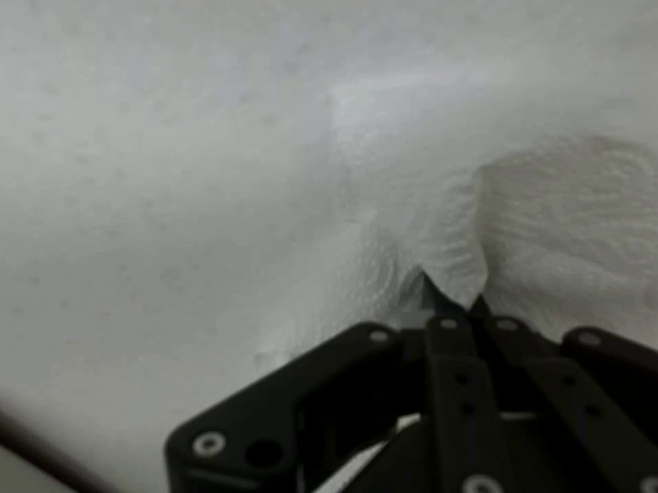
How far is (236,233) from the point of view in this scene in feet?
0.56

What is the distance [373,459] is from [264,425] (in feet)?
0.07

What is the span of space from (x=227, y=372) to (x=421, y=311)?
0.10 m

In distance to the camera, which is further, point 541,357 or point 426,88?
point 426,88

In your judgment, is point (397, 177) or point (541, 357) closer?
point (541, 357)

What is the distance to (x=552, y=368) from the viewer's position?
99 mm

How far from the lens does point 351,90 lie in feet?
0.46

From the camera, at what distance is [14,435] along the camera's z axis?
0.909ft

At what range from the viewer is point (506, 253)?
0.492 ft

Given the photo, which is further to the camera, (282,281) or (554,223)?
(282,281)

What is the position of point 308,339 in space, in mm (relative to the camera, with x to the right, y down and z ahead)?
(-7, 33, 177)

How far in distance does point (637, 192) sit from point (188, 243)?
0.464 feet

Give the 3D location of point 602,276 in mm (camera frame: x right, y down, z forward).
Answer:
(84, 9, 149)

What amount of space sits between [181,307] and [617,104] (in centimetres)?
16.1

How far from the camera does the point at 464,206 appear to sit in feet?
0.46

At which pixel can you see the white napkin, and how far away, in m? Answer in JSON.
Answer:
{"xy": [556, 206], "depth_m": 0.143}

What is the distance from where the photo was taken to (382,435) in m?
0.12

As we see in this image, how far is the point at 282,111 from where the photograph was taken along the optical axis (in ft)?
0.46
